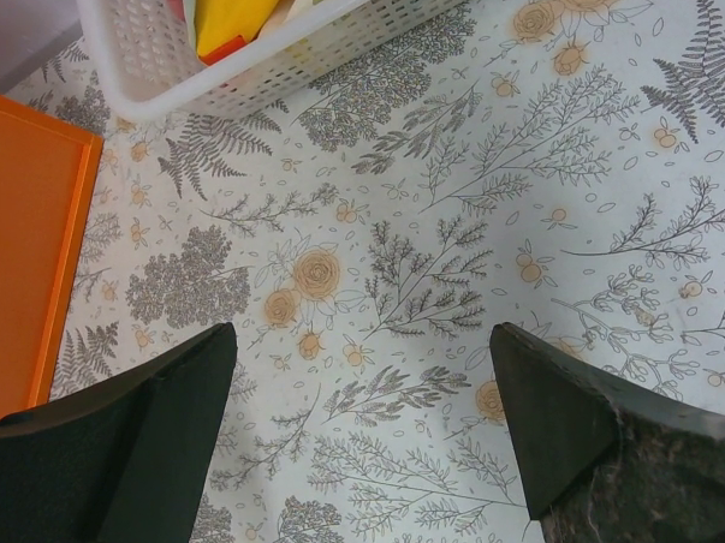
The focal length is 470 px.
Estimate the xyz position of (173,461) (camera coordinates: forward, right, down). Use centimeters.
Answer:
(10.0, -4.0, 4.1)

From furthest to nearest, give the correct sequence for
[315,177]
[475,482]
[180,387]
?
[315,177], [475,482], [180,387]

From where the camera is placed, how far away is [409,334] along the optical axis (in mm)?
337

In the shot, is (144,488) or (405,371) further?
(405,371)

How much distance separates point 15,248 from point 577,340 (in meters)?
0.454

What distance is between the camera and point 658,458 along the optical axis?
2.56 inches

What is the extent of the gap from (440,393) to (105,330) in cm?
31.3

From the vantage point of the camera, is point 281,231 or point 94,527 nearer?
point 94,527

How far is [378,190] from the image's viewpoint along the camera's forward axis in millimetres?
355

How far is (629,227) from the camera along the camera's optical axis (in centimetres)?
29.5

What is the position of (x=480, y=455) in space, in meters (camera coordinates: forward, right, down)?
(0.313, 0.079, 0.124)

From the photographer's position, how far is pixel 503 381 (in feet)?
0.455

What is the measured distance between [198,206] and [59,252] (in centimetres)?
15.3

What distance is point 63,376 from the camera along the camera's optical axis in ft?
1.467

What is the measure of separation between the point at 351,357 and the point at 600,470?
0.275 meters

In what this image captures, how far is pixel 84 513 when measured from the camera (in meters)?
0.070

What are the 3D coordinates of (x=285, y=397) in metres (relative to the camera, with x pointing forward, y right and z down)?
(0.365, -0.060, 0.098)

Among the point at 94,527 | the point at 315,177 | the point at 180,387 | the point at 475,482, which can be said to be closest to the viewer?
the point at 94,527

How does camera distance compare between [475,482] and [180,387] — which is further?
[475,482]

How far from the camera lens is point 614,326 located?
292 millimetres

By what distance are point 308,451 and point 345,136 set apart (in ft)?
0.799

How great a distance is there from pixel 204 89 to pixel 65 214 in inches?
9.61

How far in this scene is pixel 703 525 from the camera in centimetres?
6.0
